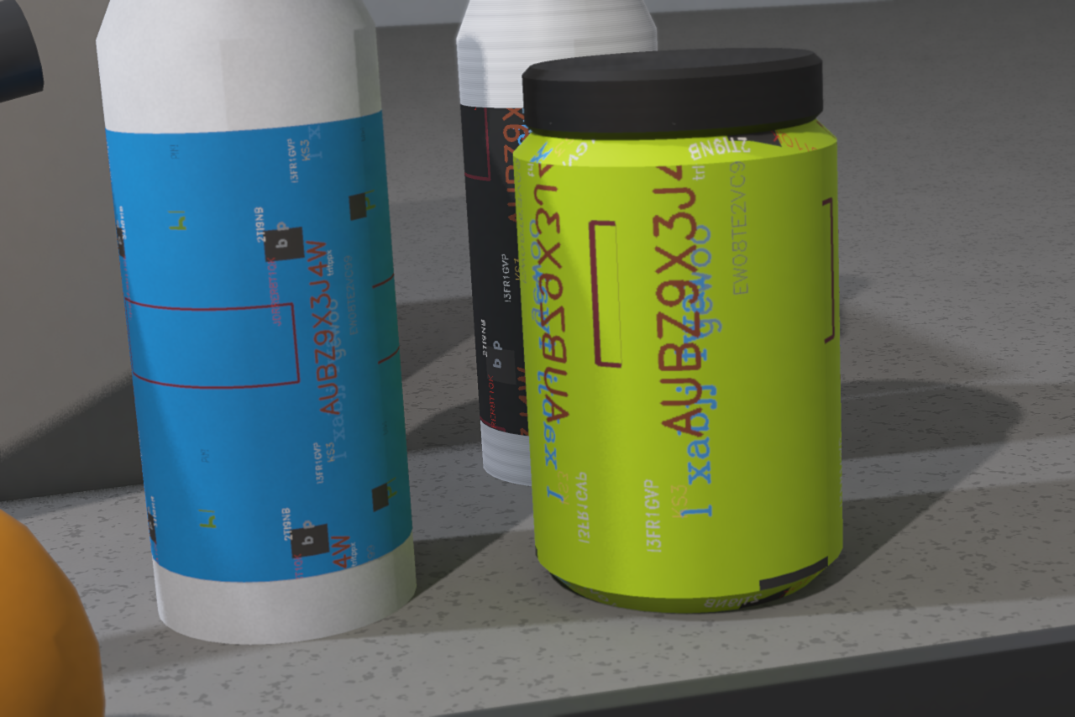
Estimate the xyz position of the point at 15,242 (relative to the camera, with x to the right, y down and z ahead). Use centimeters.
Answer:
(-15.0, -3.3, 50.5)

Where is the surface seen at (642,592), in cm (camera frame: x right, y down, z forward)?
(2.4, 5.3, 39.9)

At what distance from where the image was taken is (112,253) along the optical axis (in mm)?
512

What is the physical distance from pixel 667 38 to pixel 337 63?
2.414 meters

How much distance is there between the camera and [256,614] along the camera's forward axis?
39.8 cm

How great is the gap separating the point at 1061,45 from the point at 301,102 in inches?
74.84

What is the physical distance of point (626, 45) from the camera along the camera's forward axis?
481 mm

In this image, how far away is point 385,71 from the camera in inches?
91.34

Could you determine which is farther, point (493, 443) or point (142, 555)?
point (493, 443)

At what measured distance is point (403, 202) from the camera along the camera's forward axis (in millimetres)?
1094

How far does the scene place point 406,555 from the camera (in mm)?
419

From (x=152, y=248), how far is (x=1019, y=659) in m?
0.201

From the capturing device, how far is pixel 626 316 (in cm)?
38.5

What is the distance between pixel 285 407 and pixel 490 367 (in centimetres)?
12.6

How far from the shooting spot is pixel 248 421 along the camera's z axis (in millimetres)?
387

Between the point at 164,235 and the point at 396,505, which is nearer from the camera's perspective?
the point at 164,235

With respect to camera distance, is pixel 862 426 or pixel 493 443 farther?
pixel 862 426
